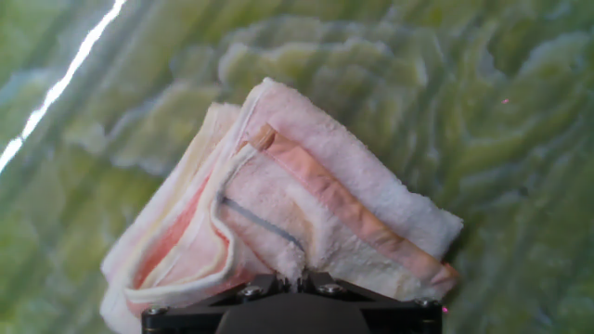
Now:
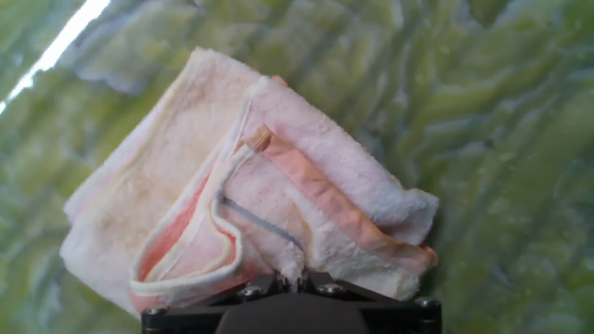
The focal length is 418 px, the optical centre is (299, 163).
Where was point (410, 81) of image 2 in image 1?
[440, 136]
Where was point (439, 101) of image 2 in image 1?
[470, 154]
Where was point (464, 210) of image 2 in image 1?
[504, 259]
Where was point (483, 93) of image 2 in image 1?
[513, 142]
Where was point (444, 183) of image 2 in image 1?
[482, 233]
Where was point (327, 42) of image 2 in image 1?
[354, 105]
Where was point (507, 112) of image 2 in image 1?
[538, 159]
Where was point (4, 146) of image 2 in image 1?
[44, 239]
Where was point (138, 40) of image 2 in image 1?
[168, 121]
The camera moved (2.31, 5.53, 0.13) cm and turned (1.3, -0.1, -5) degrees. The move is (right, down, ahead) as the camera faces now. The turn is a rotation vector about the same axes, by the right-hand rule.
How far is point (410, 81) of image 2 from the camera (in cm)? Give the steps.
Same point in image 1: (440, 136)
Lens distortion: small
Without the rotation = (440, 136) rotated by (-1.3, 0.1, 5) degrees = (442, 158)
Disparity in y = 158 - 81 = 77 px
Pixels from centre = 158 - 163 = -5 px
Depth = (focal length * move down - pixels from centre * move ahead) / disparity = (418 * 5.53 - (-5) * 0.13) / 77 = (2311.54 - (-0.65)) / 77 = 2312.19 / 77 = 30.0 cm
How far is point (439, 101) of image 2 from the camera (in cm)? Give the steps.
Same point in image 1: (470, 154)
Lens distortion: small
Without the rotation = (470, 154) rotated by (-1.3, 0.1, 5) degrees = (471, 178)
Disparity in y = 178 - 101 = 77 px
Pixels from centre = 178 - 163 = 15 px
Depth = (focal length * move down - pixels from centre * move ahead) / disparity = (418 * 5.53 - 15 * 0.13) / 77 = (2311.54 - 1.95) / 77 = 2309.59 / 77 = 30.0 cm
